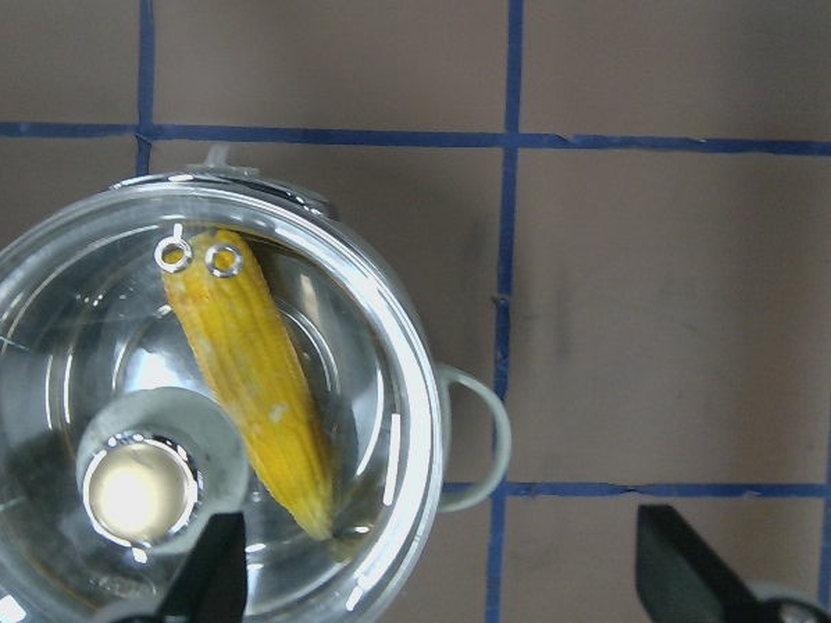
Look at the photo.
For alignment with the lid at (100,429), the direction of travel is left.
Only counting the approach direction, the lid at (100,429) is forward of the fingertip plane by 9.8cm.
